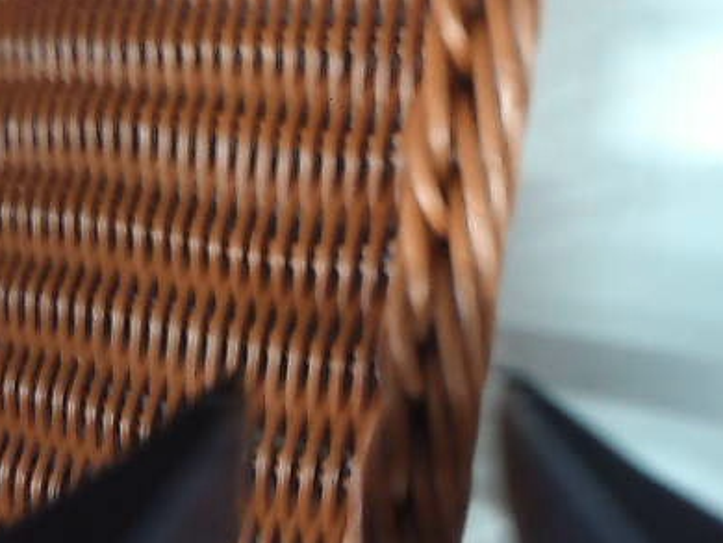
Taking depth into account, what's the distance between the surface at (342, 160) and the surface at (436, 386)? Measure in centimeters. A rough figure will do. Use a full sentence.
The distance from the surface at (342, 160) to the surface at (436, 386) is 8 cm.
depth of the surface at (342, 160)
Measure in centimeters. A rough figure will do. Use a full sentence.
The z-distance from the camera to the surface at (342, 160) is 18 cm.
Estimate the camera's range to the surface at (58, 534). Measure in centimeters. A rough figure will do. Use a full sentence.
In this image, the depth of the surface at (58, 534) is roughly 8 cm.
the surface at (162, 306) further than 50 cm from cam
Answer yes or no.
No
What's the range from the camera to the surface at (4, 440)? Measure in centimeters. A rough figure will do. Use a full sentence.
From the viewpoint of this photo, the surface at (4, 440) is 22 cm away.
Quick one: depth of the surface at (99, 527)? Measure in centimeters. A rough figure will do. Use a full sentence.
From where the picture was taken, the surface at (99, 527) is about 8 cm away.
